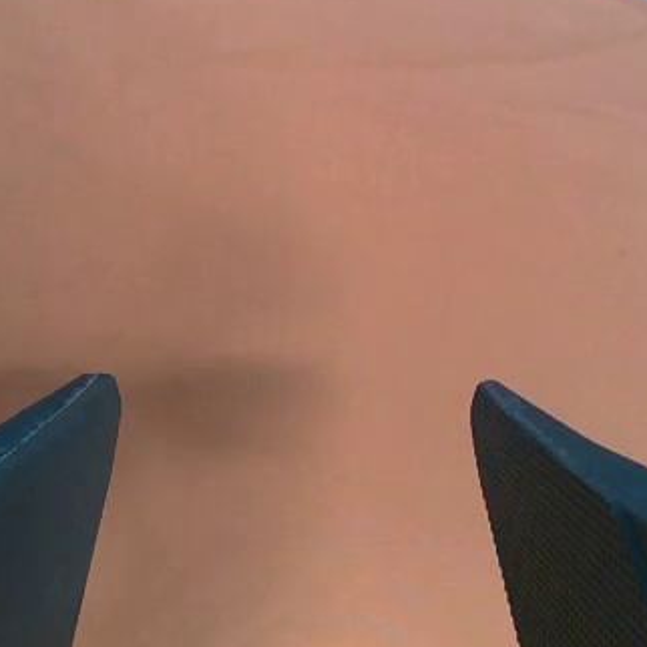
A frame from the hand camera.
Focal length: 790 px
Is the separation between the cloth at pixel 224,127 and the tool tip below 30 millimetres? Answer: no
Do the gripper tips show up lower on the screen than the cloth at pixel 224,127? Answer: yes
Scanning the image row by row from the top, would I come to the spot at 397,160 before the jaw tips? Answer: yes
